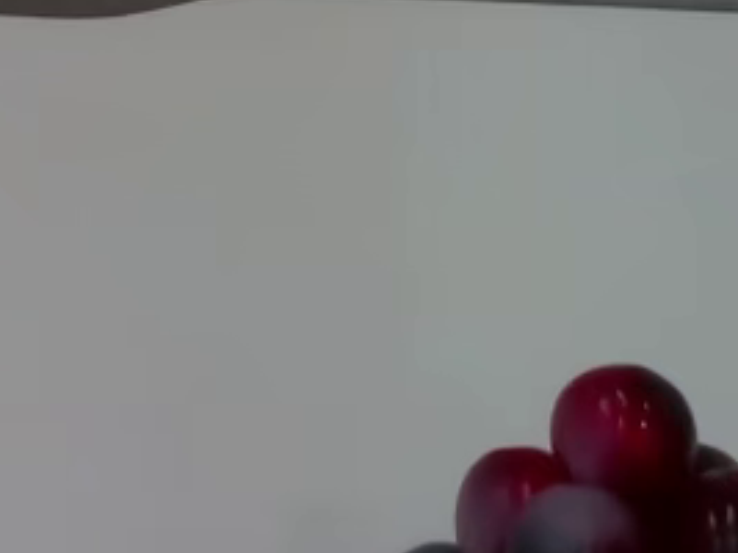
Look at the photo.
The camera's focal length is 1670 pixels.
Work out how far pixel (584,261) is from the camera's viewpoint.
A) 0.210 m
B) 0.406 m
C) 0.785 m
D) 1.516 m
B

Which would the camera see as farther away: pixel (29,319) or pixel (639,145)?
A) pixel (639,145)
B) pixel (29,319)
A

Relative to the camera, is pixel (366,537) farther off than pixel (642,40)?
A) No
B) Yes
A

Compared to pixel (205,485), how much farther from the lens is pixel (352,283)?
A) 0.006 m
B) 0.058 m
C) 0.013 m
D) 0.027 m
B

